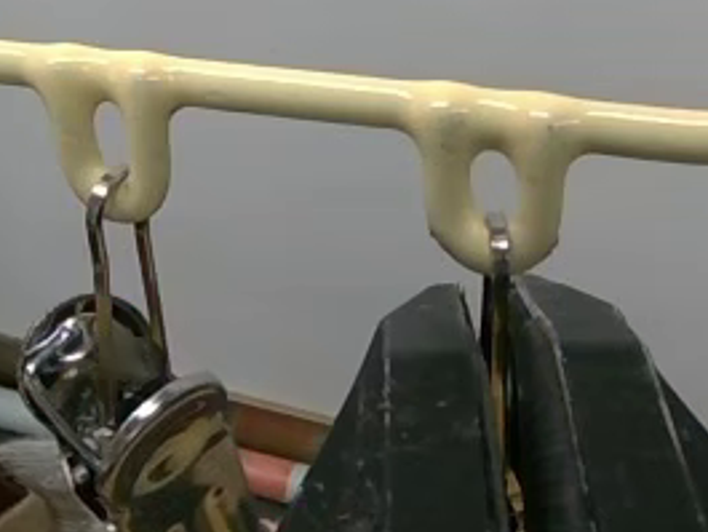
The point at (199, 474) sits 12.7 cm from the camera.
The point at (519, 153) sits 11.0 cm from the camera.
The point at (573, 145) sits 10.9 cm from the camera.
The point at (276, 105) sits 12.3 cm from the camera.
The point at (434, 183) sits 11.2 cm from the camera.
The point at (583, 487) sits 6.9 cm from the camera.
